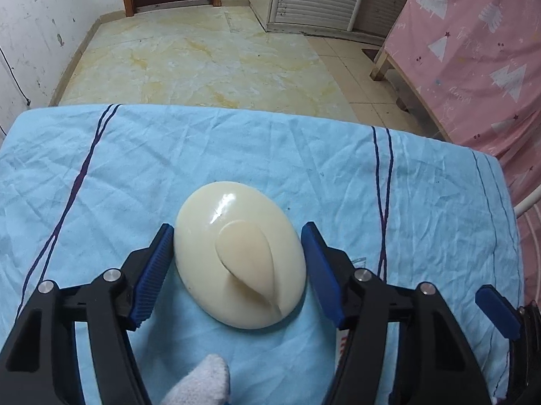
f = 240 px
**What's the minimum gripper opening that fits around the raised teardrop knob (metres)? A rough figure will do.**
About 0.02 m.

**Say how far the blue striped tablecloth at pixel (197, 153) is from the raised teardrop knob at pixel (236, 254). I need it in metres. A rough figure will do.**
About 0.08 m apart.

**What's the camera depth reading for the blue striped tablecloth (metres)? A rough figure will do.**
Approximately 0.15 m.

